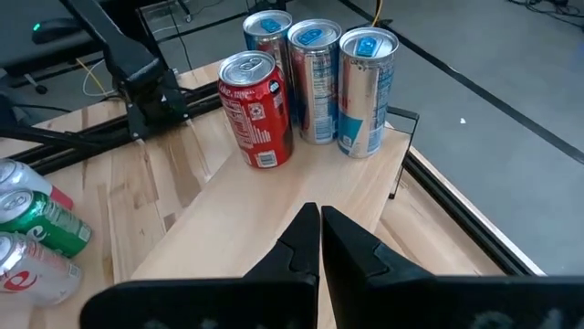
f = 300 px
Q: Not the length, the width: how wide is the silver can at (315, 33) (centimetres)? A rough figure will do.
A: 4
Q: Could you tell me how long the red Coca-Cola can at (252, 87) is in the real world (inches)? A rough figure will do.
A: 5
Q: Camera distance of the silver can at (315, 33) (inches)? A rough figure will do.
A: 11
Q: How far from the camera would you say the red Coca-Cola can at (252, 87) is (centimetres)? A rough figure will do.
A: 26
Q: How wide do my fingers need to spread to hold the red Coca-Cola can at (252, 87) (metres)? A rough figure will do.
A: 0.06
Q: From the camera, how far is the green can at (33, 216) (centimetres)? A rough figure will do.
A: 39
